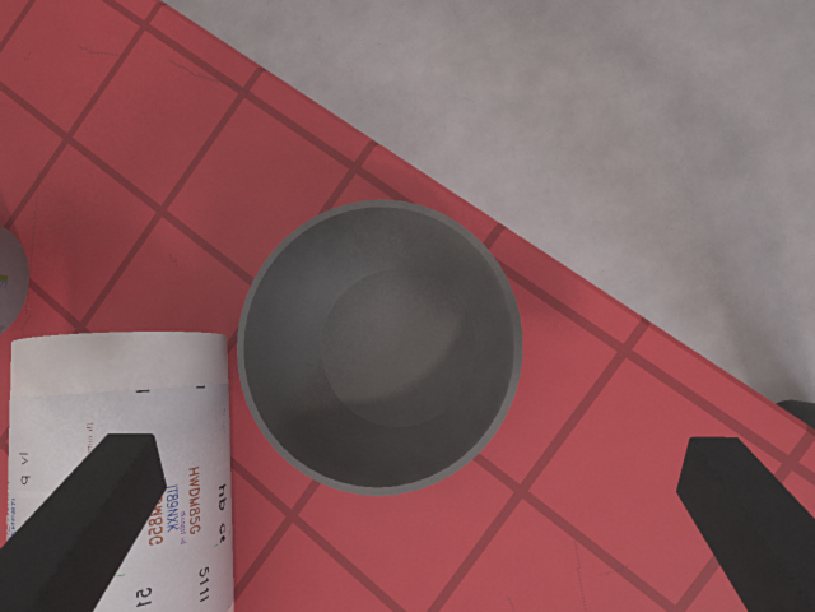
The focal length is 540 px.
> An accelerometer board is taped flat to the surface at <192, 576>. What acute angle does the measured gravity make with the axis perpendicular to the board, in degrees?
about 71 degrees
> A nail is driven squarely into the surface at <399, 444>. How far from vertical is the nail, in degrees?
about 49 degrees
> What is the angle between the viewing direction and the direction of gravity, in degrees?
about 13 degrees
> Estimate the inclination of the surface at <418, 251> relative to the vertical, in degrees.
about 39 degrees
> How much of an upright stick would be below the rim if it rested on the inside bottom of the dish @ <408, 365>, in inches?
about 1.2 inches
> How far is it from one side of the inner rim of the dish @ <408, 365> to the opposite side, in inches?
about 3.0 inches
